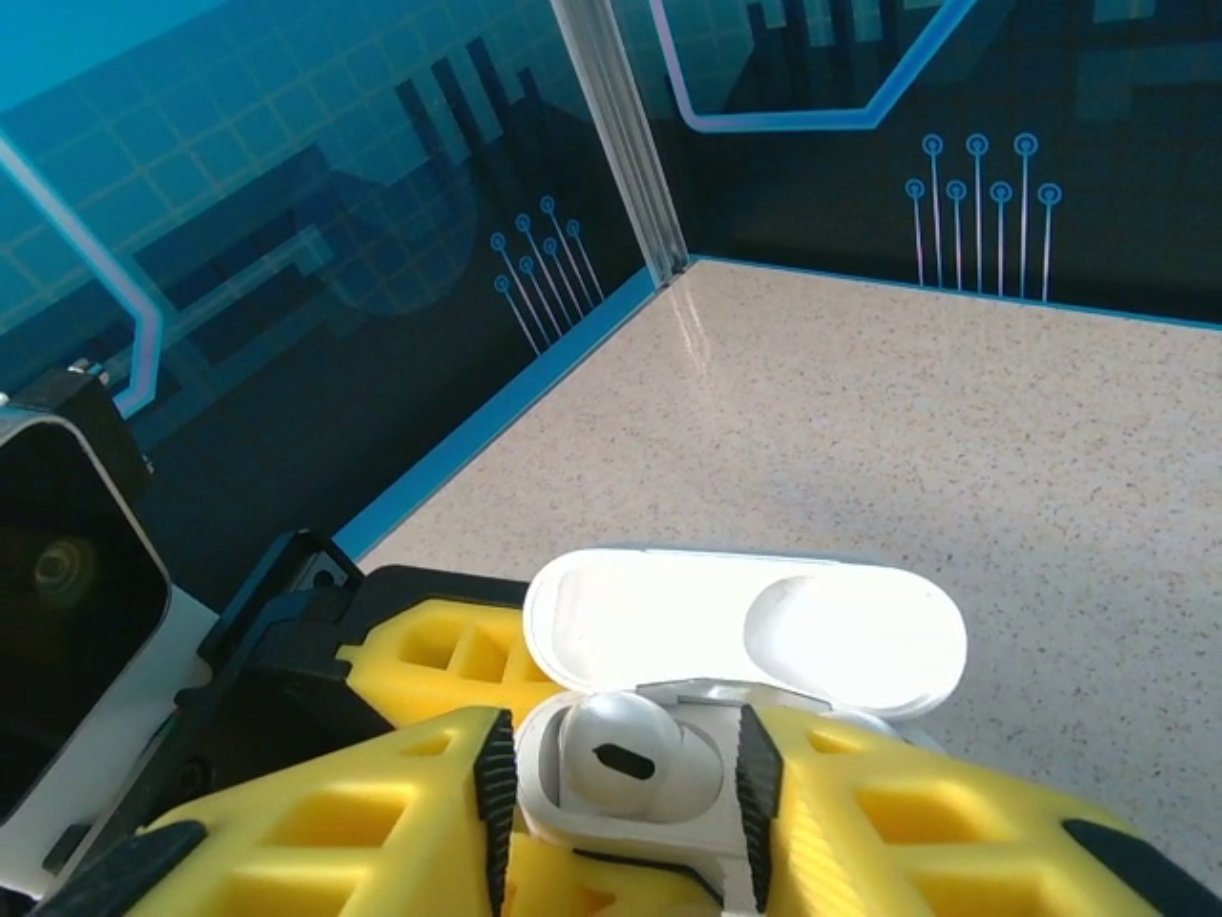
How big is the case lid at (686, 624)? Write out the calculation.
Physical span ≈ 6.0 cm
Edges: (523, 610), (965, 648)
Apparent span = sqrt((965 - 523)^2 + (648 - 610)^2) = 444 px
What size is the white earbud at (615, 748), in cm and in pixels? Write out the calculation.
Physical span ≈ 2.2 cm
Edges: (565, 716), (708, 808)
Apparent span = sqrt((708 - 565)^2 + (808 - 716)^2) = 170 px
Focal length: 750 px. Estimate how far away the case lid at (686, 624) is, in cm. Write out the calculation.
Depth = focal length * physical span / apparent span = 750 * 6.0 / 444 = 10.1 cm
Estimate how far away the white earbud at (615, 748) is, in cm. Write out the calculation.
Depth = focal length * physical span / apparent span = 750 * 2.2 / 170 = 9.7 cm
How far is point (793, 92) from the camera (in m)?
0.674
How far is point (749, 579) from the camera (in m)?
0.100
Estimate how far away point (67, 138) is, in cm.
52.3
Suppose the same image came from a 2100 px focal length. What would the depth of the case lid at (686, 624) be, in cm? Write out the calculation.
Depth = focal length * physical span / apparent span = 2100 * 6.0 / 444 = 28.4 cm
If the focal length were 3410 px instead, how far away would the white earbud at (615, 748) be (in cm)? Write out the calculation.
Depth = focal length * physical span / apparent span = 3410 * 2.2 / 170 = 44.1 cm
